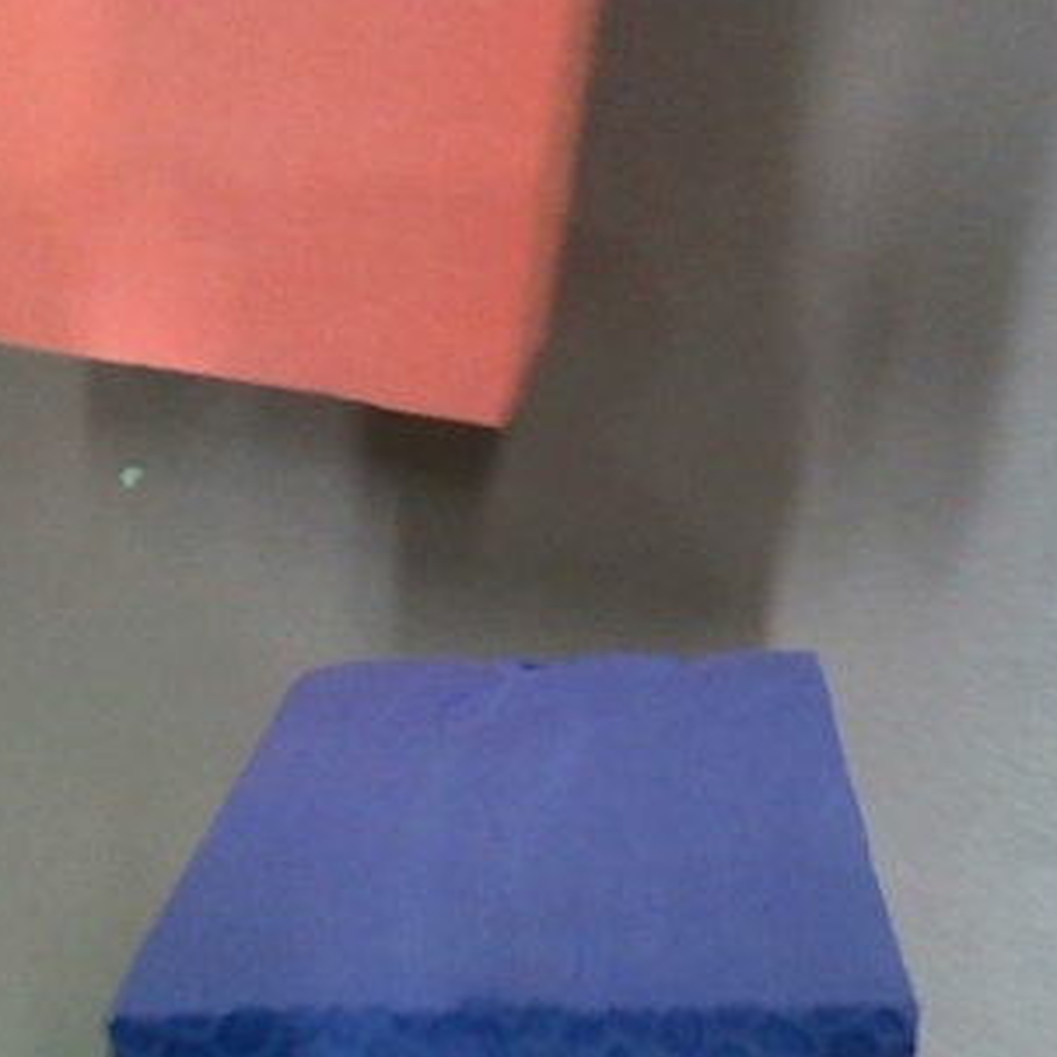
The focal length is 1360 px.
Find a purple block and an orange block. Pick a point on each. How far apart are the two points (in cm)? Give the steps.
Purple block: pixel (516, 1013), depth ≈ 9.6 cm
Orange block: pixel (274, 43), depth ≈ 14.2 cm
Gap across the image ≈ 9.0 cm
Depth gap = 14.2 - 9.6 = 4.6 cm
Straight-line distance = sqrt(gap across the image^2 + depth gap^2) = sqrt(9.0^2 + 4.6^2) = 10.1 cm
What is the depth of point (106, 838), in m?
0.246
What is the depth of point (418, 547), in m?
0.220
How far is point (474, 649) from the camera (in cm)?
22.4
